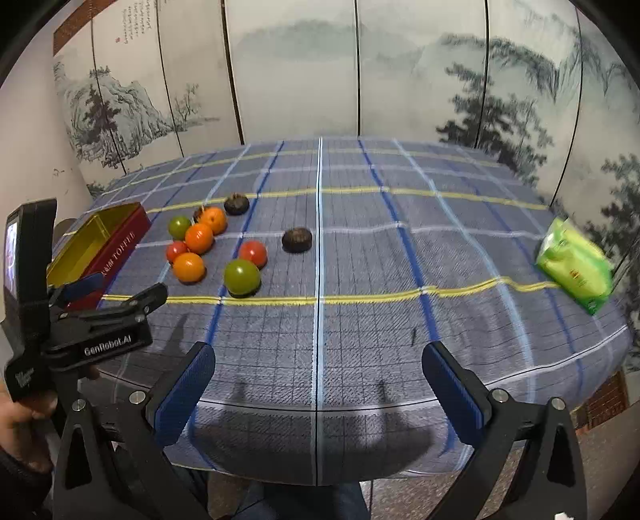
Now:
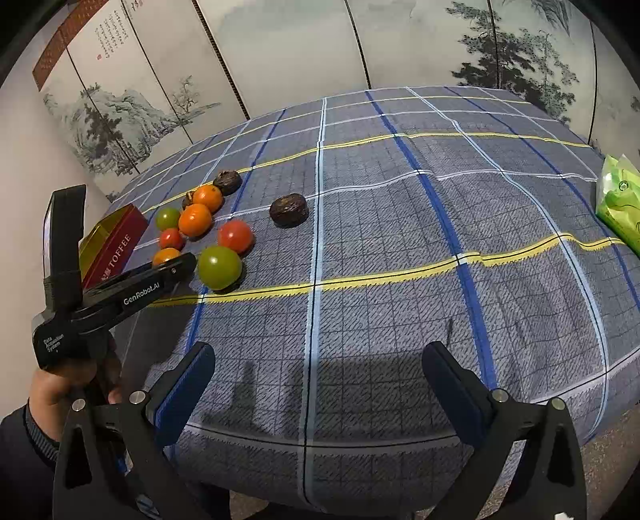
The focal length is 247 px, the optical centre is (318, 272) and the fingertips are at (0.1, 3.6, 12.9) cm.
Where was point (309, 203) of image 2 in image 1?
[313, 236]
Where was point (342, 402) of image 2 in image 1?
[342, 379]
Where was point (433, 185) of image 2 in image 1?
[408, 235]
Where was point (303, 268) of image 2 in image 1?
[309, 286]
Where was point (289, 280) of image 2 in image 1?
[298, 293]
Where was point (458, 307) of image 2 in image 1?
[420, 321]
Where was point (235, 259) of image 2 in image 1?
[255, 272]
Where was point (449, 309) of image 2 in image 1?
[413, 322]
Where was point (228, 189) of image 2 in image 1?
[238, 210]
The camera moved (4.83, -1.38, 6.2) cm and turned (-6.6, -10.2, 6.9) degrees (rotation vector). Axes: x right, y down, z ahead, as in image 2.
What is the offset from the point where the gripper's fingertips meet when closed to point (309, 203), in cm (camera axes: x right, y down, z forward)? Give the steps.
In image 1: (313, 236)
Lens distortion: small
With the camera's turn undone = (313, 236) rotated by (6.6, 10.2, -6.9) degrees = (351, 204)
Disparity in x = 351 − 309 = 42 px
Pixels from centre = 351 − 318 = 33 px
Depth = (focal length × move right − pixels from centre × move ahead) ÷ disparity = (247 × 4.83 − 33 × 6.2) ÷ 42 = (1193.01 − 204.6) ÷ 42 = 988.41 ÷ 42 = 23.5 cm
Right of the camera = (x − centre x) × depth ÷ focal length = (309 − 318) × 23.5 ÷ 247 = -0.9 cm
Down from the camera = (y − centre y) × depth ÷ focal length = (203 − 272) × 23.5 ÷ 247 = -6.6 cm
From the fingertips = (right, down, depth) − fingertips = (-0.9, -6.6, 23.5) − (0.1, 3.6, 12.9) = (-1.0, -10.2, 10.6) cm
Between the fingers? no
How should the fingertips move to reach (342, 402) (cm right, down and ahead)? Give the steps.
In image 1: (342, 379)
Lens distortion: too large to triangulate
Estimated depth ≈ 12.6 cm
Right of the camera ≈ 1.4 cm
Down from the camera ≈ 7.4 cm
From the fingertips = (right, down, depth) − fingertips = (1.4, 7.4, 12.6) − (0.1, 3.6, 12.9) = (1.3, 3.8, -0.3) cm
Between the fingers? no
